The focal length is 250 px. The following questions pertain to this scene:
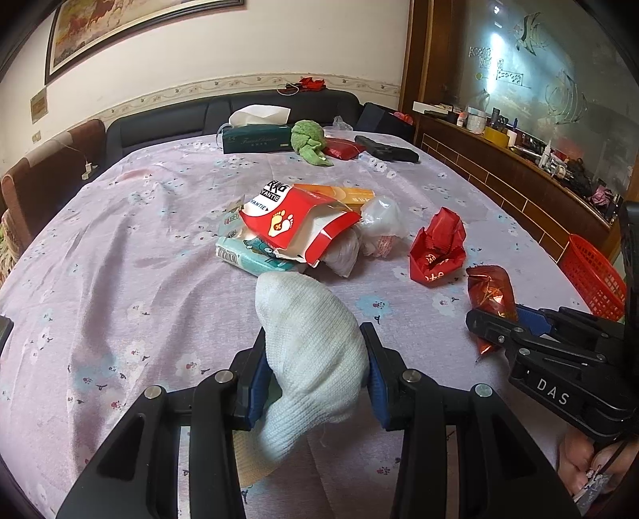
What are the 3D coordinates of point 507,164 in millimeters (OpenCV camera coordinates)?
(666, -357, 616)

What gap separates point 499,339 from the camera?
0.395ft

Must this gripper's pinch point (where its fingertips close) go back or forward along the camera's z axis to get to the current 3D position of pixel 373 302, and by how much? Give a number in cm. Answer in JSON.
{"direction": "forward", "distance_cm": 6.1}

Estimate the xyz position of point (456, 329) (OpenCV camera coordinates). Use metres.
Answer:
(0.113, 0.052, 0.173)

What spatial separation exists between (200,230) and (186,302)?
10.6cm

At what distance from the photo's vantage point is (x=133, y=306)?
0.161 m

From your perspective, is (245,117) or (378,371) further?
(245,117)

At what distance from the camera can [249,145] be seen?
0.439 meters

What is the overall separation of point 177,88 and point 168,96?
8.4 centimetres

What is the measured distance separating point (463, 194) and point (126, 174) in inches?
27.28

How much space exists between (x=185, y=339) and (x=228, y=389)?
0.332 feet

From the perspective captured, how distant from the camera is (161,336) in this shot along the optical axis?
0.482 ft

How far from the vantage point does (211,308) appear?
0.566ft

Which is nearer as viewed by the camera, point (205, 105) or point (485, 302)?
point (485, 302)

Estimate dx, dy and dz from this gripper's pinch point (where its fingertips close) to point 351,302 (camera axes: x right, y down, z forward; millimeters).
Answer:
(26, -6, 60)

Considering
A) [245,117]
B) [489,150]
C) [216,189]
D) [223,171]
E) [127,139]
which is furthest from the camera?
[127,139]

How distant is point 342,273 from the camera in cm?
20.2

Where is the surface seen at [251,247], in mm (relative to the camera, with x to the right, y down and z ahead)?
(-55, -15, 195)

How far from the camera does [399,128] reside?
47.04 inches

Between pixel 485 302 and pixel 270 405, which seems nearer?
pixel 270 405

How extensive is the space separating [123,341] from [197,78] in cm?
183.5

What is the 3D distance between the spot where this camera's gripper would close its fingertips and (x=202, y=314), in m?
0.094

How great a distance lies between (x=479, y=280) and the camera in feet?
0.513

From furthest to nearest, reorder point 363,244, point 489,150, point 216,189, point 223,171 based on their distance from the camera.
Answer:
point 489,150, point 223,171, point 216,189, point 363,244

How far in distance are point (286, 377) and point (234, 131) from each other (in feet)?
1.616

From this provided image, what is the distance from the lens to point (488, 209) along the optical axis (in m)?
0.357

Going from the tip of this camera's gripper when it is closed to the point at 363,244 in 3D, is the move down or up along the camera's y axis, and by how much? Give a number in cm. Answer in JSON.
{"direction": "up", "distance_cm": 5.4}
